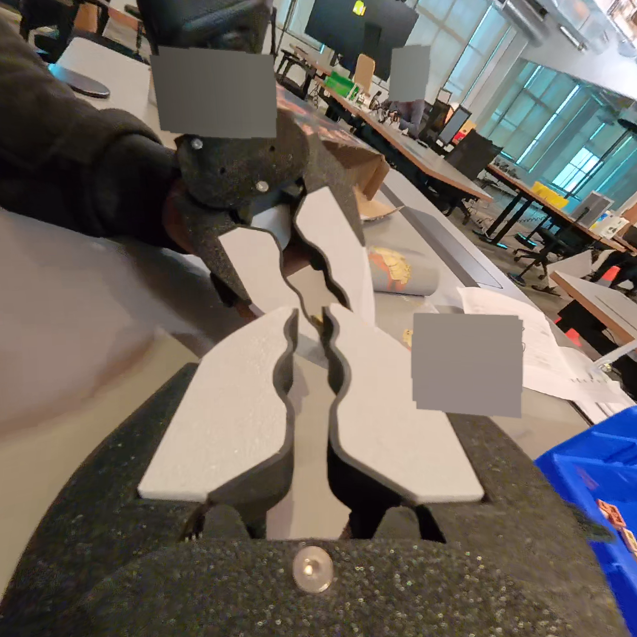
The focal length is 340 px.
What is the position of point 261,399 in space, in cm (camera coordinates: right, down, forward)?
(-1.4, 2.0, 8.3)

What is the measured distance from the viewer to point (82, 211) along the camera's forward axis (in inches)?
10.15

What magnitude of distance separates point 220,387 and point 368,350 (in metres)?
0.04

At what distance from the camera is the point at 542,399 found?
38.4cm

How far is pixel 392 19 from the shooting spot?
181.58 inches

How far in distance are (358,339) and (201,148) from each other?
0.15 meters

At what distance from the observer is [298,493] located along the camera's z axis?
18.3cm

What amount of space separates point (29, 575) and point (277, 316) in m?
0.08

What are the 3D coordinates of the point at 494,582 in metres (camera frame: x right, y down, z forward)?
(0.025, 0.038, 0.047)

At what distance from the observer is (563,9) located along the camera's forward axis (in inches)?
196.79

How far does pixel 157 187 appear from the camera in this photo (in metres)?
0.26

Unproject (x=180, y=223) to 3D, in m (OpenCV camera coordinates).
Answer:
(-0.094, -0.063, 0.233)

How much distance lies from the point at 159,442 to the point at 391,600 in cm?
5.2

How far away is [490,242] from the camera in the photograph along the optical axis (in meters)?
4.85

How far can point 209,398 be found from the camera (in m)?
0.08

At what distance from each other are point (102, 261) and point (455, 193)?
3.00 metres

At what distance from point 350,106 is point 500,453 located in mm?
3644

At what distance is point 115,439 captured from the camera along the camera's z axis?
7.1 centimetres
